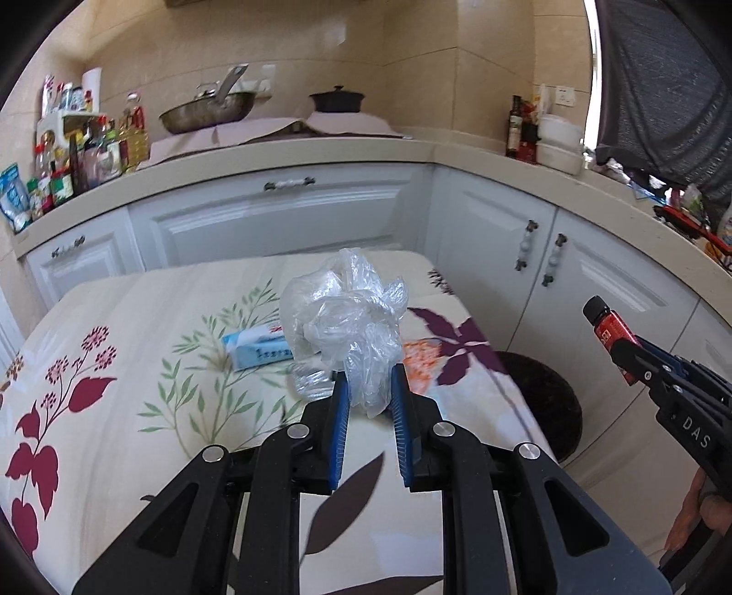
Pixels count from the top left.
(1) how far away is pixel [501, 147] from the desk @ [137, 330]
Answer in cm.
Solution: 114.5
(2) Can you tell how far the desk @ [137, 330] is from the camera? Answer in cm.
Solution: 26.9
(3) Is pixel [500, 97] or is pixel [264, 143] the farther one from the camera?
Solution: pixel [500, 97]
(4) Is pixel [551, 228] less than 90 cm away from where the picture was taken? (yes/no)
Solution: yes
